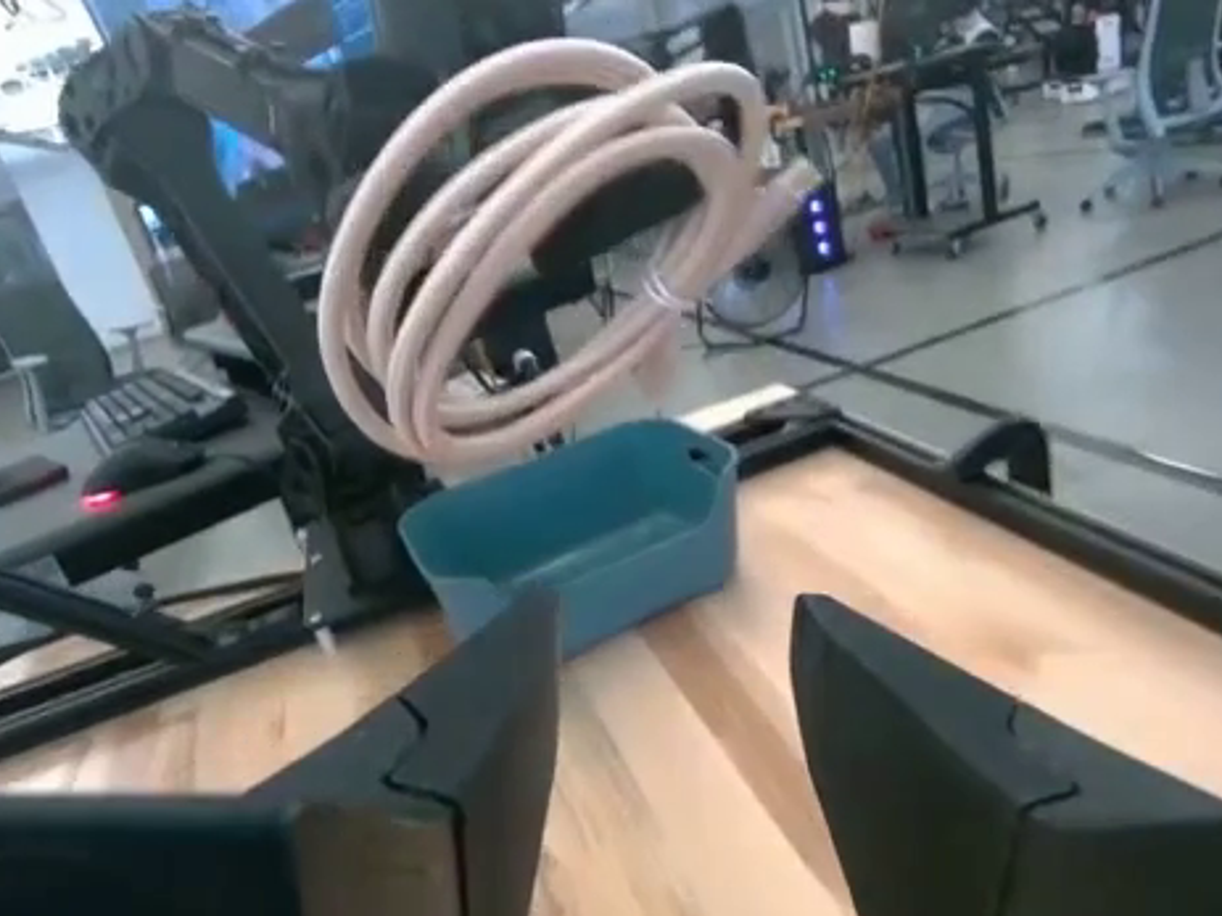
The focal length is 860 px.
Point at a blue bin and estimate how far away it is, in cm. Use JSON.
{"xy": [600, 523], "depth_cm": 62.7}
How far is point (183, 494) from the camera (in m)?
0.837
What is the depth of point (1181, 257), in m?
3.811
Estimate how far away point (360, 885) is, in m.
0.042
